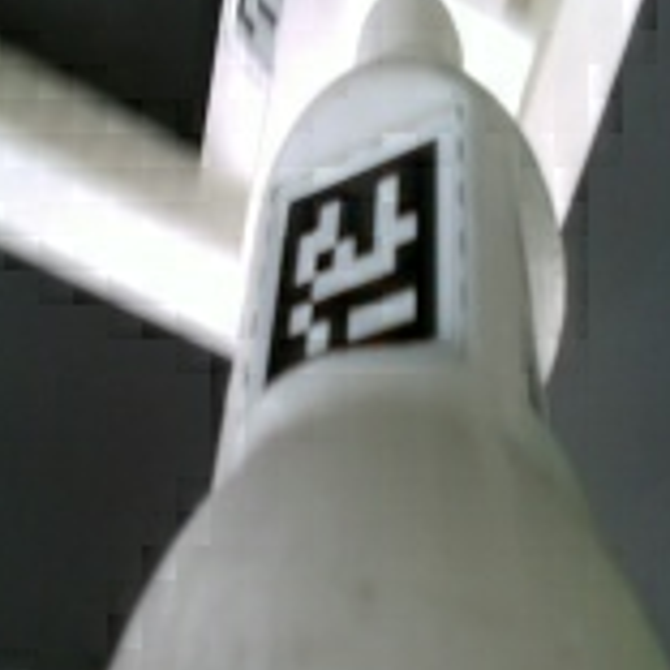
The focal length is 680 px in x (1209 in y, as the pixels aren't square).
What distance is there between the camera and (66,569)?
28.0cm

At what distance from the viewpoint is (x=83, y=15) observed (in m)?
0.215

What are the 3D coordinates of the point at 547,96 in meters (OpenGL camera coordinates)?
(0.060, 0.038, -0.194)

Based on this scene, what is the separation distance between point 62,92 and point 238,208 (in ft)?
0.191

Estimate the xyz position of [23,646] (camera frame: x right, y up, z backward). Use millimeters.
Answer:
(-136, -77, -293)

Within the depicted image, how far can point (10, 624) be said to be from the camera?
28.9cm

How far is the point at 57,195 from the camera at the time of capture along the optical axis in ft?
0.643

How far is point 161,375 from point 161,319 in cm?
1.4

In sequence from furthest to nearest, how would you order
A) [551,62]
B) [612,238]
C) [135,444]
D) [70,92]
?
[135,444] → [612,238] → [70,92] → [551,62]

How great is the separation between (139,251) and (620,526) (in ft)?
0.665

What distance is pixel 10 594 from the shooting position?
11.16 inches

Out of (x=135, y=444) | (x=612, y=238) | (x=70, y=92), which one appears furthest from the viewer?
(x=135, y=444)

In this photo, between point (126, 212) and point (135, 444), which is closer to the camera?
point (126, 212)

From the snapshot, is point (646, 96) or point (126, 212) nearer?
point (126, 212)

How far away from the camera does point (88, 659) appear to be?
0.297 m

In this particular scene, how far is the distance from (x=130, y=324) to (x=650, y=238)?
0.614 ft

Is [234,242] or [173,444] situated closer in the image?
[234,242]

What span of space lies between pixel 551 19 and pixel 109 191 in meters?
0.127

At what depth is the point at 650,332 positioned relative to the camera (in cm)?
25.5

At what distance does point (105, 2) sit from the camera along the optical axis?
0.702 ft

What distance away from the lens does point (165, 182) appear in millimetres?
206

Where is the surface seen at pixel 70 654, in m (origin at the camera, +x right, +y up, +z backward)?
(-0.116, -0.079, -0.296)

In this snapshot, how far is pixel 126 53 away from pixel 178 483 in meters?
0.099
